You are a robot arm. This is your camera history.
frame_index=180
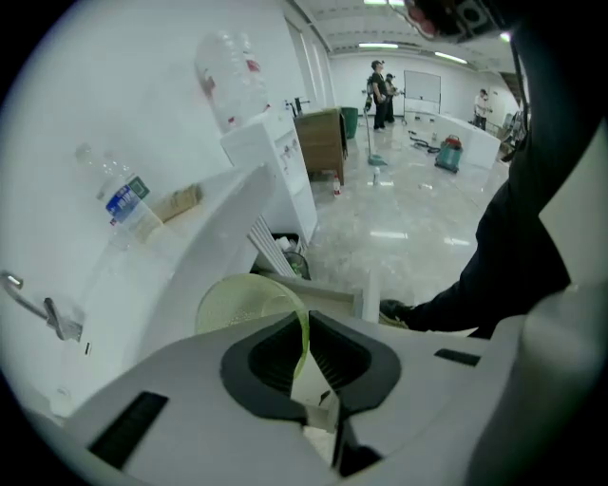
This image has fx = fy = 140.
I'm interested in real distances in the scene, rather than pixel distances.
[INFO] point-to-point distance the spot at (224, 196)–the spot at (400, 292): 955 millimetres
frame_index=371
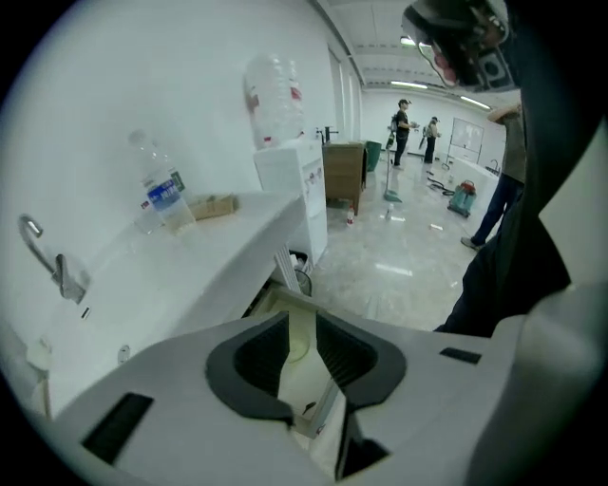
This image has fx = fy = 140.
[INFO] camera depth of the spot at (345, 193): 1491 millimetres
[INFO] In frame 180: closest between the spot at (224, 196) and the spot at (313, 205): the spot at (224, 196)
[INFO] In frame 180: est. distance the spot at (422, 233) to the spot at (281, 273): 1142 millimetres
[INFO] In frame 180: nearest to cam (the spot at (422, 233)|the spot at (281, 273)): the spot at (281, 273)
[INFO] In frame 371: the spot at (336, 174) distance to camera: 1379 millimetres
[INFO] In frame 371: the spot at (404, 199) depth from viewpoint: 1819 millimetres
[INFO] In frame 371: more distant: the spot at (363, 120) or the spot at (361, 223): the spot at (363, 120)
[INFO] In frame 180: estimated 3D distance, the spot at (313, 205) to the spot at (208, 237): 1021 millimetres
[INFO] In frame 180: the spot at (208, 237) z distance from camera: 122 millimetres
